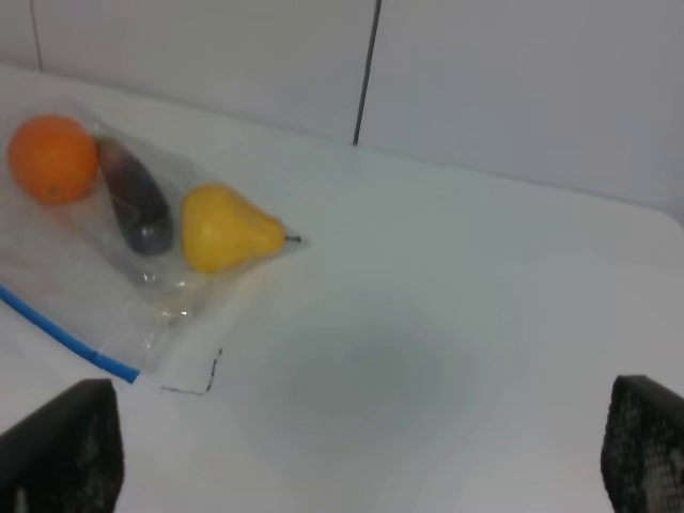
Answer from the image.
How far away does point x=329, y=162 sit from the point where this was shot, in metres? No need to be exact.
Approximately 0.74 m.
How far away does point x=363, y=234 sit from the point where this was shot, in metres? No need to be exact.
Approximately 0.65 m.
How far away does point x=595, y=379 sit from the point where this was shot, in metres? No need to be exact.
Approximately 0.54 m.
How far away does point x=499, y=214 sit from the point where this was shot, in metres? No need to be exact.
Approximately 0.70 m.
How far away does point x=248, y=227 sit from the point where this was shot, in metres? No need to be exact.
Approximately 0.56 m.
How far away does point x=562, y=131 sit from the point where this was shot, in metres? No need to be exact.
Approximately 0.71 m.
